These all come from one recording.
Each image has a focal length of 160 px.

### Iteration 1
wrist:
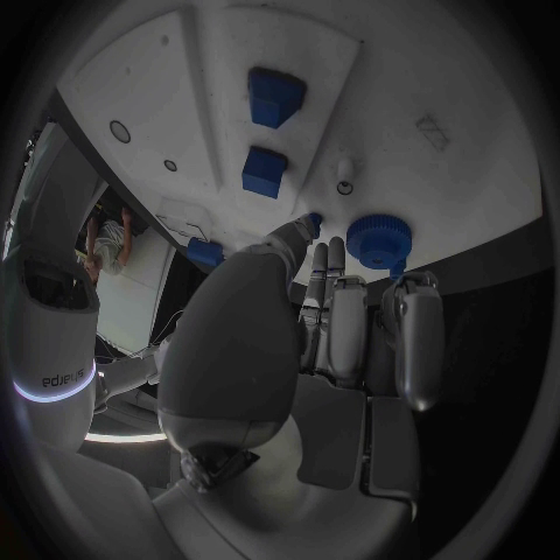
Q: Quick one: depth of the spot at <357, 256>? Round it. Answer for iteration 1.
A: 14 cm
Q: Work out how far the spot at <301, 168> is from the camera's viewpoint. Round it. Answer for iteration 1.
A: 8 cm

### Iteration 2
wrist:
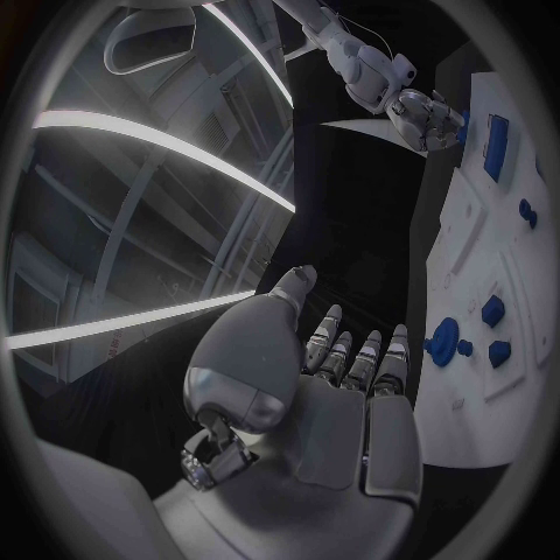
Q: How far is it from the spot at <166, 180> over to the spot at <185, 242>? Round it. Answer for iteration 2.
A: 82 cm
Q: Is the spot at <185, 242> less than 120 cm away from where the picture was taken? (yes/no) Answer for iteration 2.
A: No
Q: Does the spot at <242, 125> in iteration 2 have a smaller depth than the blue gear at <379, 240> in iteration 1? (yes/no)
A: No
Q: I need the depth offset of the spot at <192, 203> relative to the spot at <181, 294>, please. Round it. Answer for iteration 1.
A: -117 cm
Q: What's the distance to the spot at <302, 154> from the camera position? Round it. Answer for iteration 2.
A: 143 cm
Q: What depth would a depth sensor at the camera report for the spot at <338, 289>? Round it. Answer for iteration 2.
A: 122 cm
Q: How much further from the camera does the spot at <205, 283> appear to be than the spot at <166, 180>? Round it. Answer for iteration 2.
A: 94 cm
